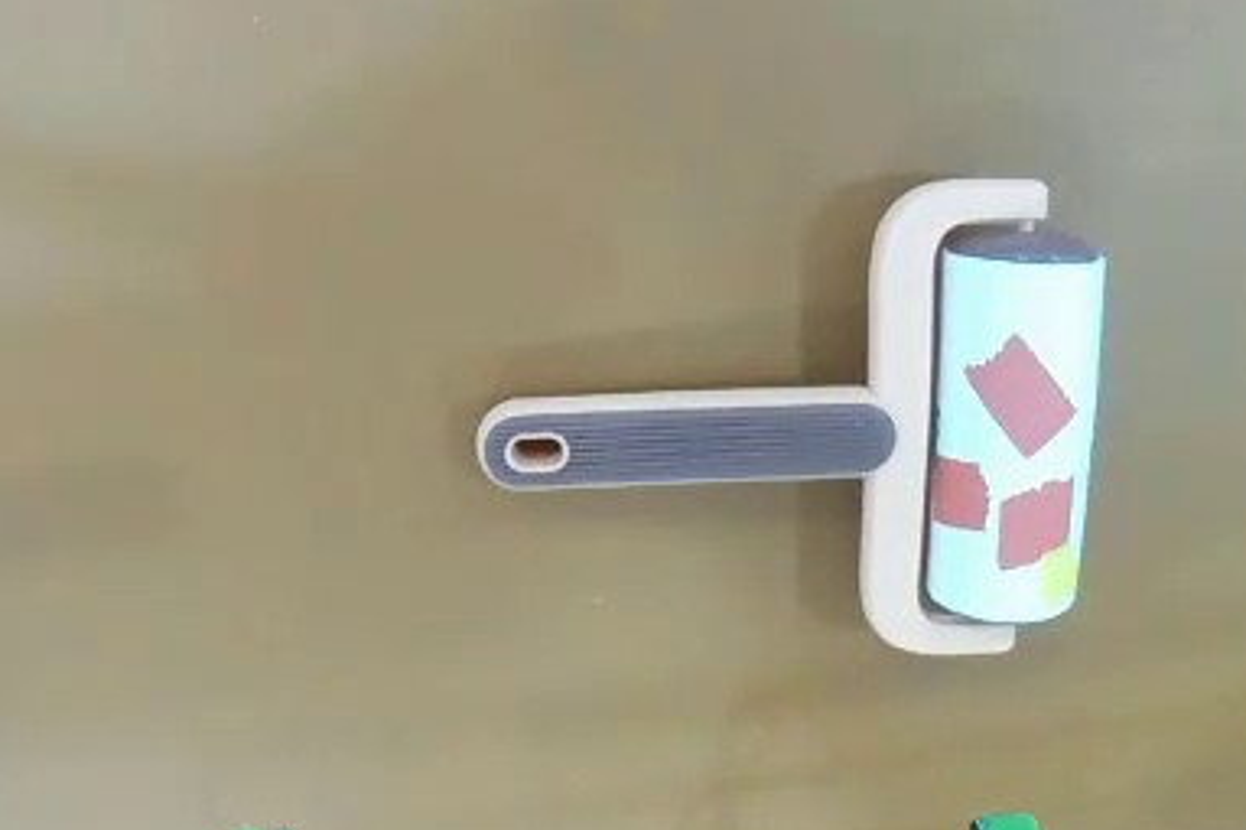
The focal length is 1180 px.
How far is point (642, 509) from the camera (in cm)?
34.3
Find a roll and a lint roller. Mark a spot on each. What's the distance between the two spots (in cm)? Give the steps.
Roll: pixel (1019, 294), depth ≈ 29.8 cm
Lint roller: pixel (967, 428), depth ≈ 31.3 cm
Difference in the image plane ≈ 3.7 cm
Depth difference = 31.3 - 29.8 = 1.5 cm
Straight-line distance = √(difference in the image plane² + depth difference²) = √(3.7² + 1.5²) = 4.0 cm
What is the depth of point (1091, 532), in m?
0.362
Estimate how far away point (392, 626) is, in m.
0.348
